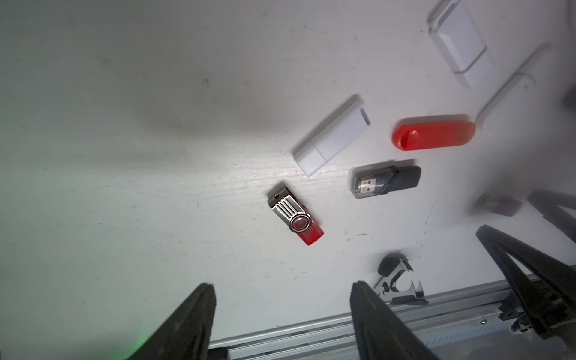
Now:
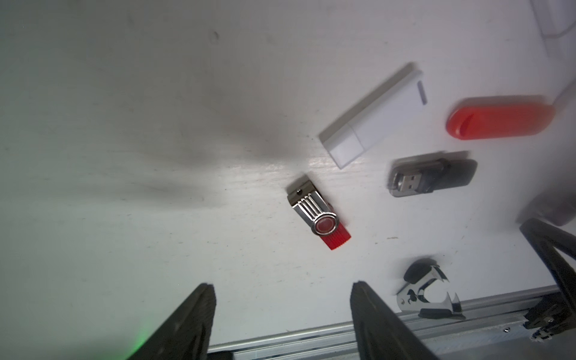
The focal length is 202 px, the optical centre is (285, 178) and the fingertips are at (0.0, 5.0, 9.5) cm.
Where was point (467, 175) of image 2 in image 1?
[414, 178]
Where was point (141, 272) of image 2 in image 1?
[145, 270]
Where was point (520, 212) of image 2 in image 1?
[468, 207]
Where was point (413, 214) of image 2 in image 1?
[376, 212]
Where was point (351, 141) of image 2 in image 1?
[315, 155]
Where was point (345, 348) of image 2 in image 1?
[333, 343]
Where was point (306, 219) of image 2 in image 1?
[284, 219]
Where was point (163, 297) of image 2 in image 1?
[164, 294]
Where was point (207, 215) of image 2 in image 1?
[202, 218]
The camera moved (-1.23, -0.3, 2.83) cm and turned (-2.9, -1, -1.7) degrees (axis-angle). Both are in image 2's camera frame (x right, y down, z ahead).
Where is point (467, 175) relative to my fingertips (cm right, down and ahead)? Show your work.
Match in image 1: (414, 178)
Lens distortion: small
Without the rotation = (414, 178) rotated by (2.9, 1, 1.7) degrees = (419, 172)
Disparity in x = 419 − 467 = -48 px
Pixels from centre = 419 − 285 = 134 px
Depth = (focal length × move right − pixels from centre × move ahead) ÷ disparity = (202 × (-1.23) − 134 × 2.83) ÷ (-48) = (-248.46 − 379.22) ÷ (-48) = -627.68 ÷ (-48) = 13.1 cm
Right of the camera = (x − centre x) × depth ÷ focal length = (467 − 285) × 13.1 ÷ 202 = 11.8 cm
Down from the camera = (y − centre y) × depth ÷ focal length = (175 − 178) × 13.1 ÷ 202 = -0.2 cm
Offset = (right, down, depth) − fingertips = (11.8, -0.2, 13.1) − (0.0, 5.0, 9.5) = (11.8, -5.2, 3.6) cm
If I closed now, would that point be between the fingertips? no
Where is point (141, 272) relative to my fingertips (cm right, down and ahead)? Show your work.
Match in image 1: (145, 270)
Lens distortion: small
Without the rotation = (145, 270) rotated by (2.9, 1, 1.7) degrees = (151, 253)
Disparity in y = 253 − 272 = -19 px
Pixels from centre = 253 − 178 = 75 px
Depth = (focal length × move down − pixels from centre × move ahead) ÷ disparity = (202 × (-0.3) − 75 × 2.83) ÷ (-19) = (-60.6 − 212.25) ÷ (-19) = -272.85 ÷ (-19) = 14.4 cm
Right of the camera ≈ -10.3 cm
Down from the camera ≈ 6.3 cm
Offset = (right, down, depth) − fingertips = (-10.3, 6.3, 14.4) − (0.0, 5.0, 9.5) = (-10.3, 1.3, 4.9) cm
If I closed now, would that point be between the fingertips? no
